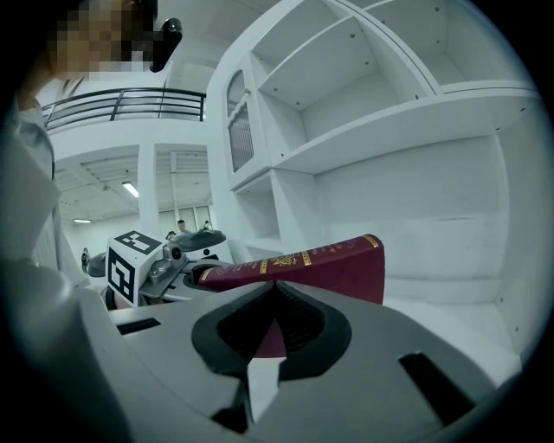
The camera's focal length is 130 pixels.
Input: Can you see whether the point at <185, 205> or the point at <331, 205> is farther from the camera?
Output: the point at <185, 205>
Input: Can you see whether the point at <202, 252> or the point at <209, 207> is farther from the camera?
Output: the point at <209, 207>
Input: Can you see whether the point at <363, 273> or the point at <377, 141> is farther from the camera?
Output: the point at <377, 141>
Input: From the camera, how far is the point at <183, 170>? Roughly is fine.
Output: 245 cm
